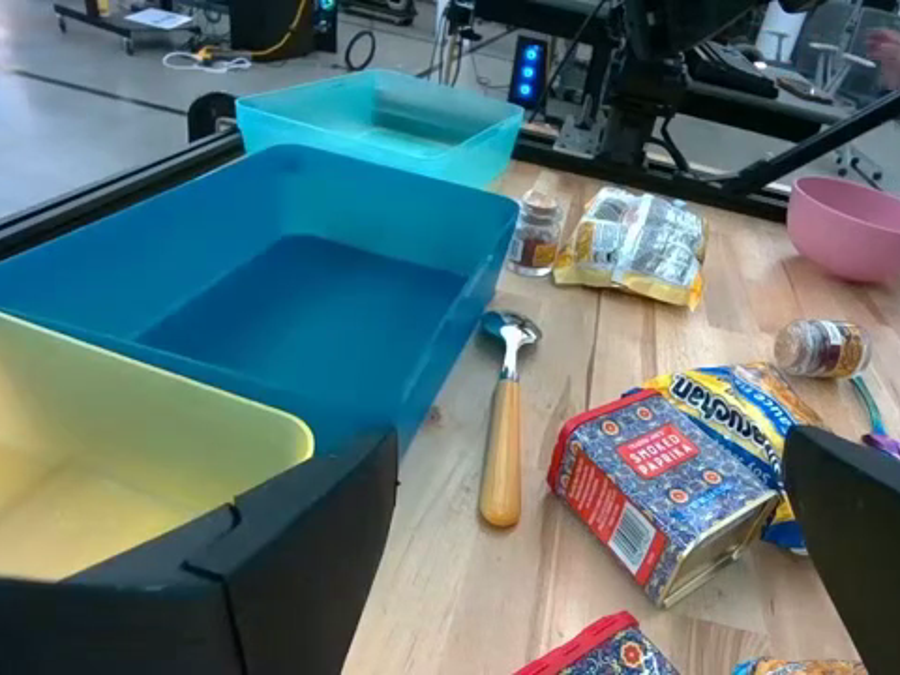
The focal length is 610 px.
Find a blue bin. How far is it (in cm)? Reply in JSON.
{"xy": [413, 124], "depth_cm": 72.6}
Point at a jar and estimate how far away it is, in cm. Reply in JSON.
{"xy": [822, 347], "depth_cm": 42.0}
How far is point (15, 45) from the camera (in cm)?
362.6
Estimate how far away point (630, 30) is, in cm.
51.0
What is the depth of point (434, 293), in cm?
43.5
